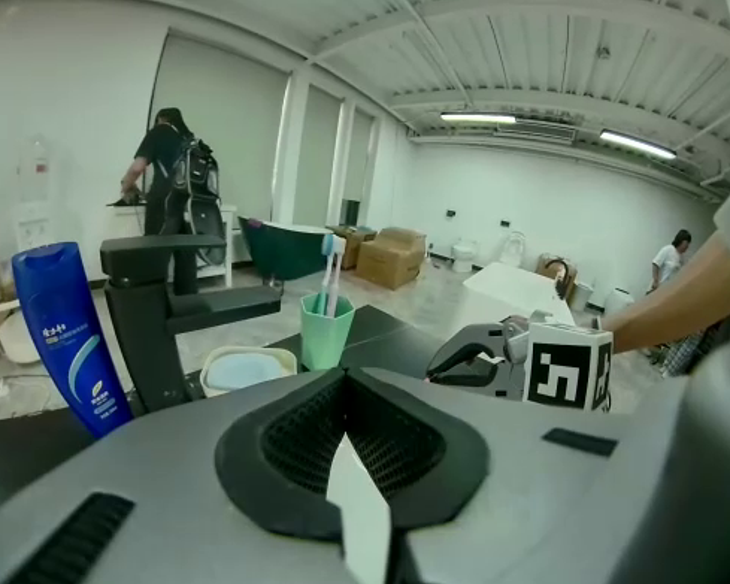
Prompt: Work out which of the cup at (327,329) and point (439,248) is closer to the camera. Use a full sentence.
Response: Between the cup at (327,329) and point (439,248), the one that comes first in depth is the cup at (327,329).

Prompt: Work out how far point (163,323) is from the camera's viewpoint. Give it in cm. Use a full sentence.
Response: Along the camera's viewing axis, point (163,323) is 14 cm out.

Prompt: Now determine: point (270,303) or point (253,239), which is farther from the camera? Use a full sentence.
Response: Comparing point (253,239) and point (270,303), the more distant object is point (253,239).

Prompt: Depth reading at point (411,268) (cm)? Use a full sentence.
Response: Point (411,268) is at a depth of 295 cm.

Prompt: I'd like to know which is nearer the camera: point (403,268) or point (359,218). Use a full sentence.
Response: Between point (403,268) and point (359,218), the lens is nearest to point (403,268).

